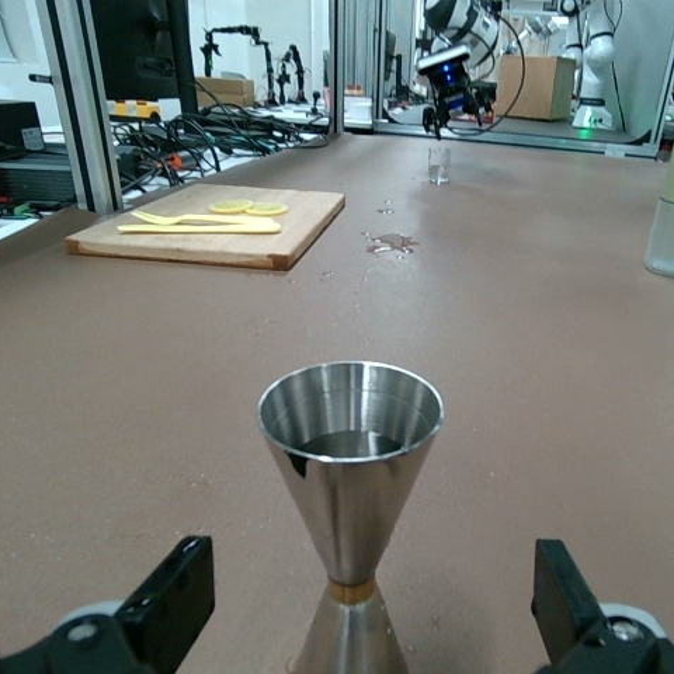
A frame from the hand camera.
The left/right gap between the gripper fingers and the jigger measures 0.7 centimetres to the left.
Per the wrist feed, pointing the jaws at the jigger needs a move up.
